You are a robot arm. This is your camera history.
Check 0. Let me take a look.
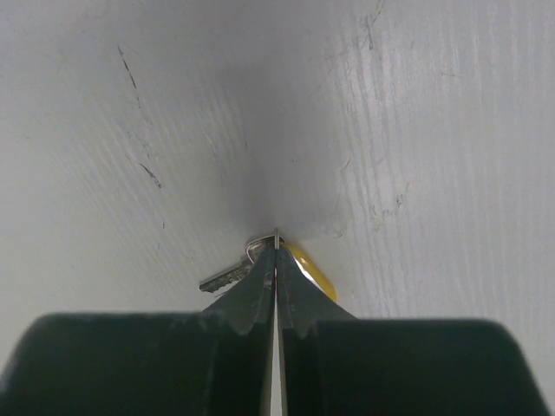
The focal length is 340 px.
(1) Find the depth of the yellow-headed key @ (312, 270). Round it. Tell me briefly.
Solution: Roughly 0.16 m from the viewpoint.
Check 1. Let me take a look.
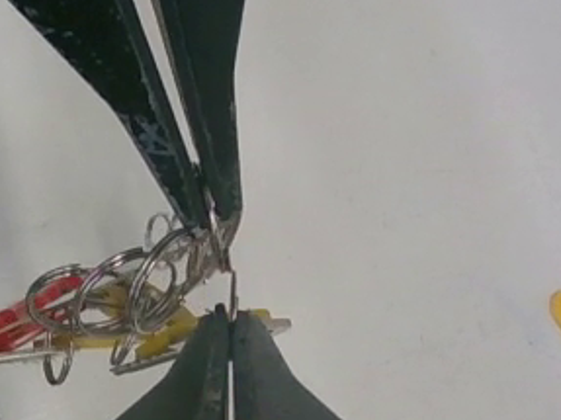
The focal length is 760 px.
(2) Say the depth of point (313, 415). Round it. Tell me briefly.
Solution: Close to 0.09 m.
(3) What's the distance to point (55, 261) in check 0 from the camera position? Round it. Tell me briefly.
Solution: Somewhere near 0.17 m.
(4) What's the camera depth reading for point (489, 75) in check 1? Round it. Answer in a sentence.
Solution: Point (489, 75) in check 1 sits about 0.49 m away.
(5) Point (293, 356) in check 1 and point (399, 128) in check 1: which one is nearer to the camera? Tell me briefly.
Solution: Should be point (293, 356) in check 1.
